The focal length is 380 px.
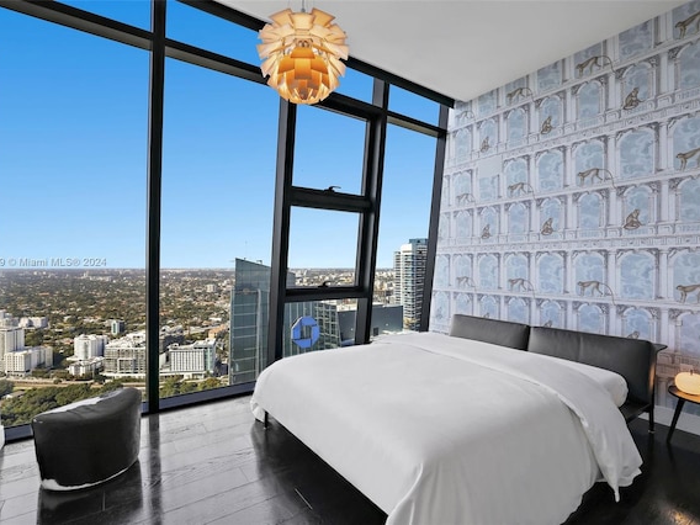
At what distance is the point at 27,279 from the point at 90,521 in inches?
62.8

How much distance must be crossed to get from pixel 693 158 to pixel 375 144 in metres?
2.50

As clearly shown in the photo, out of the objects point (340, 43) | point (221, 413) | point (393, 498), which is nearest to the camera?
point (393, 498)

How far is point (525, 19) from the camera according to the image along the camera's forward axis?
2.89 m

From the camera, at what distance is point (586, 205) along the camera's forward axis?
3.20 meters

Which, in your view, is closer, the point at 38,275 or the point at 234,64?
the point at 38,275

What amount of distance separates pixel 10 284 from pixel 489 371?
309 cm

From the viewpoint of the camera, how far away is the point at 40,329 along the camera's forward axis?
2468 mm

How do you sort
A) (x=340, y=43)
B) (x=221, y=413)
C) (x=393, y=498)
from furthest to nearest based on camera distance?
1. (x=221, y=413)
2. (x=340, y=43)
3. (x=393, y=498)

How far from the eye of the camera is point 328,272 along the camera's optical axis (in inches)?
152

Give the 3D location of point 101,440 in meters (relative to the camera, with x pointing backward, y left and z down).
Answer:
(-1.95, 1.31, 0.94)

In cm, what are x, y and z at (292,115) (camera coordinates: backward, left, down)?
(-326, 50, -128)

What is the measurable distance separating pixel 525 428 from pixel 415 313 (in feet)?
9.57

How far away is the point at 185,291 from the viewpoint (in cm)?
307

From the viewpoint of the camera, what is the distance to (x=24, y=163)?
239cm

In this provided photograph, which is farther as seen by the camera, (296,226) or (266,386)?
(296,226)

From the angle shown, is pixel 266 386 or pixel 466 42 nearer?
pixel 266 386

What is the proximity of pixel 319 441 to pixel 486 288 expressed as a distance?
105 inches

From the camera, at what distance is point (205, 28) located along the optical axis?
9.58 ft

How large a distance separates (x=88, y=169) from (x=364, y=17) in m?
2.32

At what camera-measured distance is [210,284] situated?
3.20 metres

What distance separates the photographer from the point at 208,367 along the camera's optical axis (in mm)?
3251

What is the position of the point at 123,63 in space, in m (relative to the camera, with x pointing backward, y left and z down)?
(-2.68, 1.64, -1.44)
